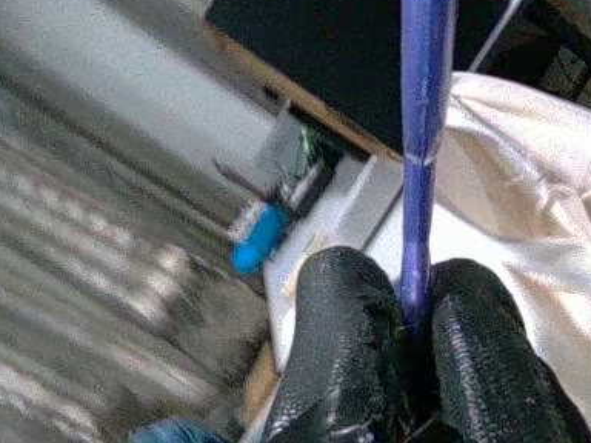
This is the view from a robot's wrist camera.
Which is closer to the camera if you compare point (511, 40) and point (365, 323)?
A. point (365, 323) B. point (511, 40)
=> A. point (365, 323)
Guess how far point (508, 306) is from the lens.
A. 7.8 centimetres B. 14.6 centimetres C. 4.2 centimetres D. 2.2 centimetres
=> A. 7.8 centimetres
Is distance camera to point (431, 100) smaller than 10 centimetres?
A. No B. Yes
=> B. Yes
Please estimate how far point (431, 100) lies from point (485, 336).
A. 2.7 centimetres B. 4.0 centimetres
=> A. 2.7 centimetres
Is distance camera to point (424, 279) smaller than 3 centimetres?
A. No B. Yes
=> A. No
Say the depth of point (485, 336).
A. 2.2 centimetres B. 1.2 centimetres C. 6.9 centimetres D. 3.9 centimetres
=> C. 6.9 centimetres
